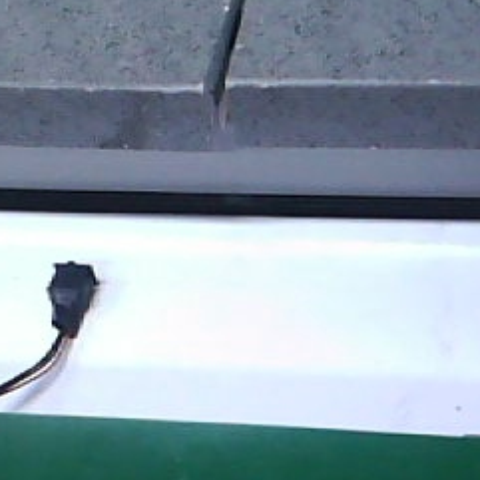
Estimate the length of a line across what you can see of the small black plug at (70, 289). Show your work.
True size ≈ 3.6 cm
Endpoints: (56, 329), (80, 266)
Size in the image = √((80 - 56)² + (329 - 266)²) = 67 px
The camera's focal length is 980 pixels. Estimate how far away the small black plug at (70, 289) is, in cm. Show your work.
Distance from the camera = focal length · true size / size in the image = 980 · 3.6 / 67 = 52.7 cm
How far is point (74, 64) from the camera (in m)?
0.48
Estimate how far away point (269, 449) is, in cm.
36.4
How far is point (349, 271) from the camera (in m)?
0.50
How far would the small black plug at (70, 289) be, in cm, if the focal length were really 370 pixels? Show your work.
Distance from the camera = focal length · true size / size in the image = 370 · 3.6 / 67 = 19.9 cm
